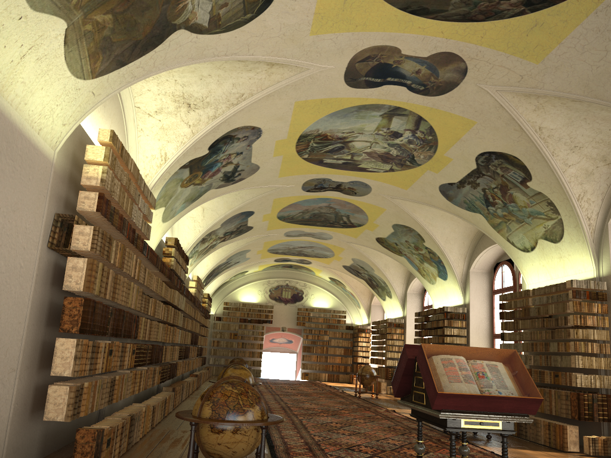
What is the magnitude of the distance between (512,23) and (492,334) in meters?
13.6

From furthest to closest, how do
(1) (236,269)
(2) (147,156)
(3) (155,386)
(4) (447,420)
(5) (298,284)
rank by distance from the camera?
1. (5) (298,284)
2. (1) (236,269)
3. (3) (155,386)
4. (2) (147,156)
5. (4) (447,420)

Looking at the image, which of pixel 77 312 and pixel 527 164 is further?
pixel 527 164

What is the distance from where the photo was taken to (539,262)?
49.2 feet

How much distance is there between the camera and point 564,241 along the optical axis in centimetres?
1361

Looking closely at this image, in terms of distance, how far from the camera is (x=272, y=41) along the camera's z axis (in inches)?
359

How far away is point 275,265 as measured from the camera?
1407 inches

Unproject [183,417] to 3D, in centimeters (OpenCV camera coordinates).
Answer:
(-136, 198, 590)

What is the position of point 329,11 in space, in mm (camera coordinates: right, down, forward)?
(386, -3741, 8656)

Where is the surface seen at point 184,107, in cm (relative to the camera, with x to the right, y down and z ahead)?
(-250, -273, 1091)

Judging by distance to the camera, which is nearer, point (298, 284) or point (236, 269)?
point (236, 269)

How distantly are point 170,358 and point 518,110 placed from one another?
468 inches

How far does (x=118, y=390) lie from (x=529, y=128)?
32.6ft

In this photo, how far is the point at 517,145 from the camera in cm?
1230

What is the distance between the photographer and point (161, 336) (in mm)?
14191

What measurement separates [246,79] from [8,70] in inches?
219

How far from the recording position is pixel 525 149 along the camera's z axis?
12291 mm

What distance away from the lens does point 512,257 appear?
16169 mm

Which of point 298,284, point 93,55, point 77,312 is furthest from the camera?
point 298,284

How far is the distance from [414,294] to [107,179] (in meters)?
22.4

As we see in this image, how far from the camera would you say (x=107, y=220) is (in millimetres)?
8001

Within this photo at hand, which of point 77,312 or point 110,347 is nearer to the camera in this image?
point 77,312

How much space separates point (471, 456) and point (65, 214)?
8.42 m
